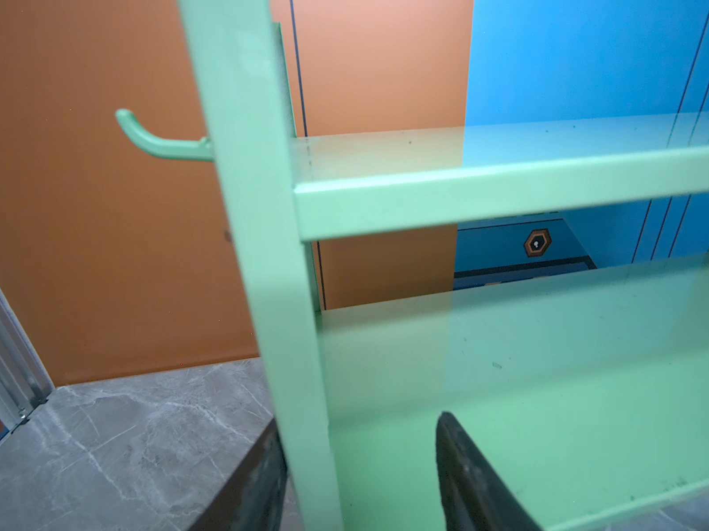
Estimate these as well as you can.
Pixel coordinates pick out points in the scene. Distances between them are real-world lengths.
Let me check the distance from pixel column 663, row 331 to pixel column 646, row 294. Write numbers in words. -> Six centimetres.
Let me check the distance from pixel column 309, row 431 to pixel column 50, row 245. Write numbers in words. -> Forty-seven centimetres.
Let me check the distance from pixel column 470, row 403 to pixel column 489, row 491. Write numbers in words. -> Fourteen centimetres.
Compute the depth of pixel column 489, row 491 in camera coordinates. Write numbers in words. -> Six centimetres.
